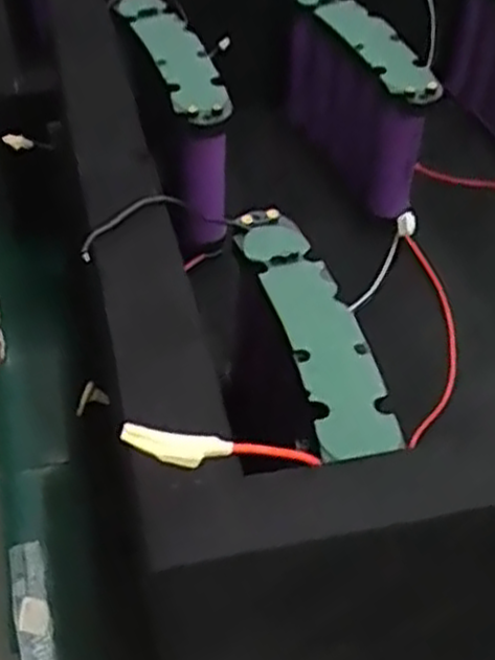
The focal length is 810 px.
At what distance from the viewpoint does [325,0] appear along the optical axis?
0.407 meters

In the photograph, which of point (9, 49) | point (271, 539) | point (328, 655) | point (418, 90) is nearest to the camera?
point (271, 539)

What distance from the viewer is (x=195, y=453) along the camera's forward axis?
0.172 metres

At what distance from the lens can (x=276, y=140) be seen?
1.533 ft

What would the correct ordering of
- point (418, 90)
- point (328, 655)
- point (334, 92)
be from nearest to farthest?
point (328, 655) → point (418, 90) → point (334, 92)

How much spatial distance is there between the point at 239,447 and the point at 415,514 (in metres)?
0.044

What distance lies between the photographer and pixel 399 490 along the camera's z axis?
187 mm

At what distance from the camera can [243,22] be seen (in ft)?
1.433

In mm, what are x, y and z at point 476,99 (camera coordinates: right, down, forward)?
(129, -129, 467)

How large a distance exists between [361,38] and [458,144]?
142 mm

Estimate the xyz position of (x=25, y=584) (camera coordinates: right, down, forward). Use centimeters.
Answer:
(-11.4, 13.1, 40.6)

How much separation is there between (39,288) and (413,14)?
0.277 m

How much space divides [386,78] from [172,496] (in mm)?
251

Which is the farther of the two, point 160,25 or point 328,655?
point 160,25

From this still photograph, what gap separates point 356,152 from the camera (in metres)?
0.404

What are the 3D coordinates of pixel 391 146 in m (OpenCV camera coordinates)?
(0.066, -0.083, 0.377)

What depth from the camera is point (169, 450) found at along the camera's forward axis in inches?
6.67

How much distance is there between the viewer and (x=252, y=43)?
448 mm

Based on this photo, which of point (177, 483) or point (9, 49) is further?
point (9, 49)

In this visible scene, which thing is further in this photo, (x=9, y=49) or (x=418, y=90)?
(x=9, y=49)

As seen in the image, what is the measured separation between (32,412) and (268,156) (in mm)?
199

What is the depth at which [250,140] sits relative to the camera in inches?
18.80

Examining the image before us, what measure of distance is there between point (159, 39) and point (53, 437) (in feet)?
0.719
